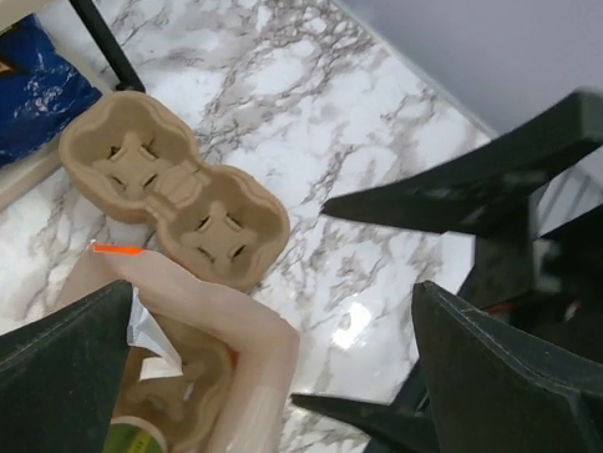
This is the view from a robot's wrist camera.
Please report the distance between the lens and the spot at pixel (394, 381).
527 mm.
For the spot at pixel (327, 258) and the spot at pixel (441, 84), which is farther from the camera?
The spot at pixel (441, 84).
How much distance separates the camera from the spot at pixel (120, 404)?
416 mm.
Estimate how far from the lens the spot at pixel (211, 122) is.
551 mm.
